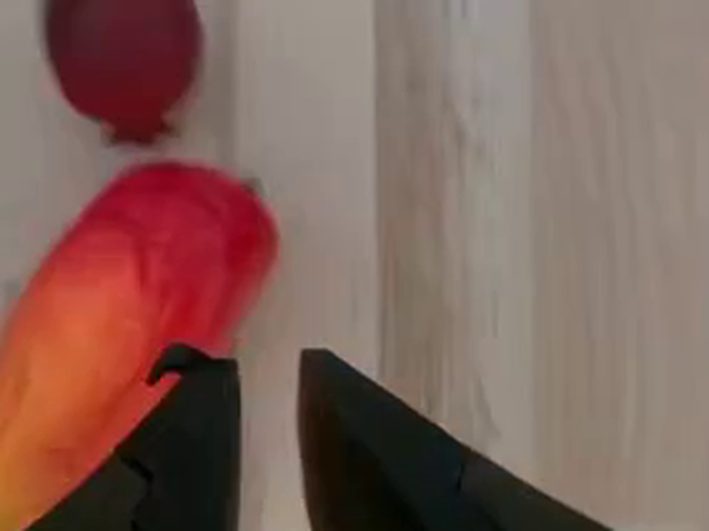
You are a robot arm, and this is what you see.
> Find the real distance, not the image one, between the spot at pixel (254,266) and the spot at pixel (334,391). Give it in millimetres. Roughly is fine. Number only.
118
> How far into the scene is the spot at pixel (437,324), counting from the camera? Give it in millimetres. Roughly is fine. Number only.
253
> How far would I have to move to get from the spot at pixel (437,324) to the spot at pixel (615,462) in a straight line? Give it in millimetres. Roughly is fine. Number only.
67
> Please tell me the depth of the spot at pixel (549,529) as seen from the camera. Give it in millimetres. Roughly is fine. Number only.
66
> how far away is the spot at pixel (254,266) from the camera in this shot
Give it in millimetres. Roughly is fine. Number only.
208
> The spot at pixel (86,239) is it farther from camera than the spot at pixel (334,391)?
Yes.
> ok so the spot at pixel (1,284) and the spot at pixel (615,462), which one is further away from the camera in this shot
spot at pixel (615,462)
